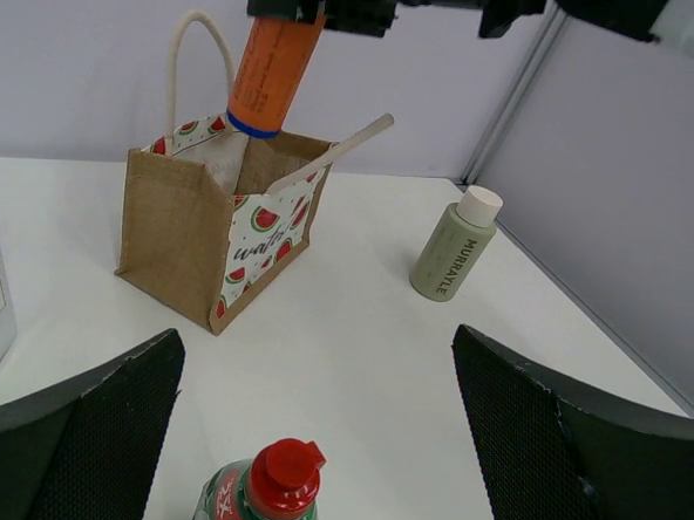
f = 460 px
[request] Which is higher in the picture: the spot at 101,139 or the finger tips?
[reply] The spot at 101,139 is higher in the picture.
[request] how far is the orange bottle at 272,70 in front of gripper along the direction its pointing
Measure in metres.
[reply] It's 0.300m.
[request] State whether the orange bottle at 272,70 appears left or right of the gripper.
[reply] Pretty sure it's left.
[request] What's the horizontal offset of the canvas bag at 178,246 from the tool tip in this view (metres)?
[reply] Probably 0.138m to the left.
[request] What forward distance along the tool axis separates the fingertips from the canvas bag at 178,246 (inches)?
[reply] 9.1in forward.
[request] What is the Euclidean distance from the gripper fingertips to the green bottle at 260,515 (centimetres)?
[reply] My estimate: 9.1cm.
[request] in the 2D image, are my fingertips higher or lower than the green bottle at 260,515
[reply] In the 2D image, the fingertips appear higher than the green bottle at 260,515.
